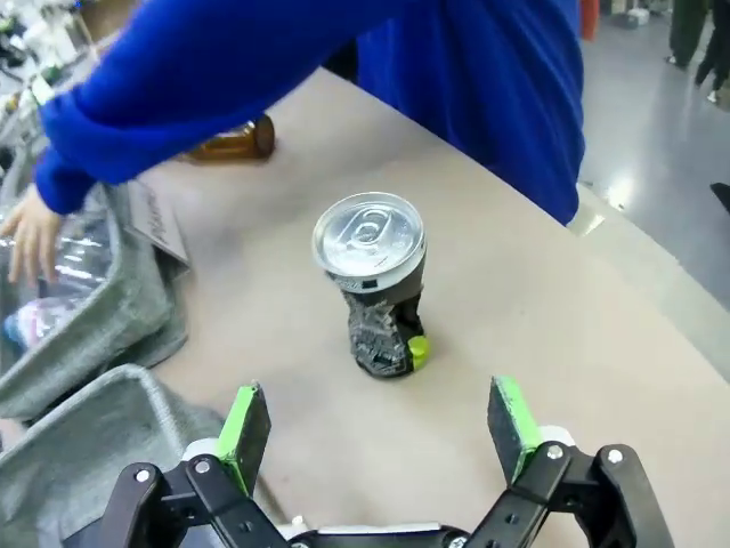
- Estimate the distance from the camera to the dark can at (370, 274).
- 7 inches.
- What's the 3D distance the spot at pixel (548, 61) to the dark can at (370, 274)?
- 14 inches.
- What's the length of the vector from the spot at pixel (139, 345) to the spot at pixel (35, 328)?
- 5 inches.
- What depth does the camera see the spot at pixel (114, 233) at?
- 11 inches.
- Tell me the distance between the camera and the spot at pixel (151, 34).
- 8 inches.
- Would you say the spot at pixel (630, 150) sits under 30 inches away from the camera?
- No.
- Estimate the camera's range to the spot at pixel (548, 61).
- 15 inches.
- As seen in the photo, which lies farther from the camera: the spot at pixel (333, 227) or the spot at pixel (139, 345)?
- The spot at pixel (139, 345).
